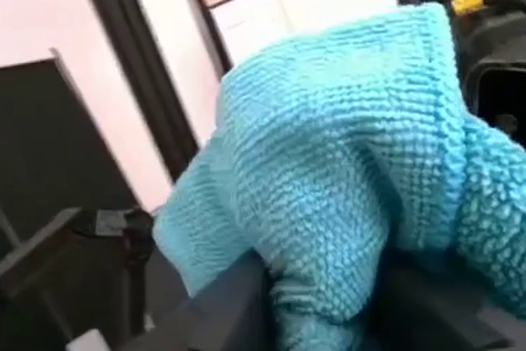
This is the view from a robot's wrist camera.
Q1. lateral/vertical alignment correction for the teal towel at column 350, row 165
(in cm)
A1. 0.2 cm right and 3.0 cm up

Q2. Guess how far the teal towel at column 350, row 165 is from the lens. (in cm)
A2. Around 8.6 cm

